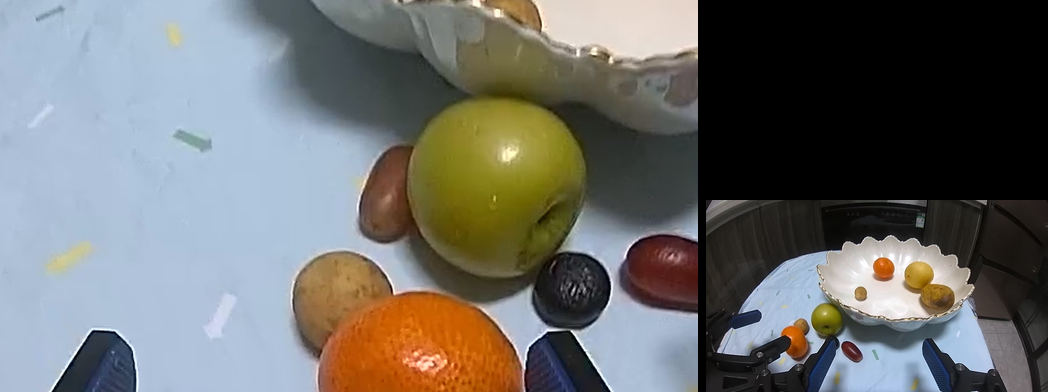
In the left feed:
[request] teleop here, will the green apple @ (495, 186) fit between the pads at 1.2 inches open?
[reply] nope
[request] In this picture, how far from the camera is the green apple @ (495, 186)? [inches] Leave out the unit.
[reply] 6.3
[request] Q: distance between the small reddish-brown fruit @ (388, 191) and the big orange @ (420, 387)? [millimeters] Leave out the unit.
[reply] 75
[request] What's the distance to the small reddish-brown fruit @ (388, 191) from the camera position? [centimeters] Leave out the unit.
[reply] 19.5
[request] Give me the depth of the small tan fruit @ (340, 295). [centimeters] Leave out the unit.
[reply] 16.5
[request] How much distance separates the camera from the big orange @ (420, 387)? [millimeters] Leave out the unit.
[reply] 130
